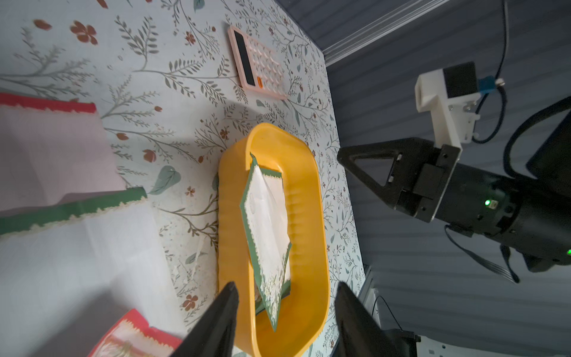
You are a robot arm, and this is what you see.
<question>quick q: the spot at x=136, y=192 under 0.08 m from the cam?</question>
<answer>No.</answer>
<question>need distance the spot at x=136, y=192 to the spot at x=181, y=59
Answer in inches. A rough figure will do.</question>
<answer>That's roughly 6 in.</answer>
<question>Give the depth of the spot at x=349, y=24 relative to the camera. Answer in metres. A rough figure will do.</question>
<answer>Maybe 0.62 m.</answer>
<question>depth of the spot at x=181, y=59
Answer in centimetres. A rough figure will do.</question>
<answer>Roughly 23 cm.</answer>
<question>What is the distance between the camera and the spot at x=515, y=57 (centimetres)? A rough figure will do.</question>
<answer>The depth is 49 cm.</answer>
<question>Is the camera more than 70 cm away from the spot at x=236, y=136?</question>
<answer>No.</answer>
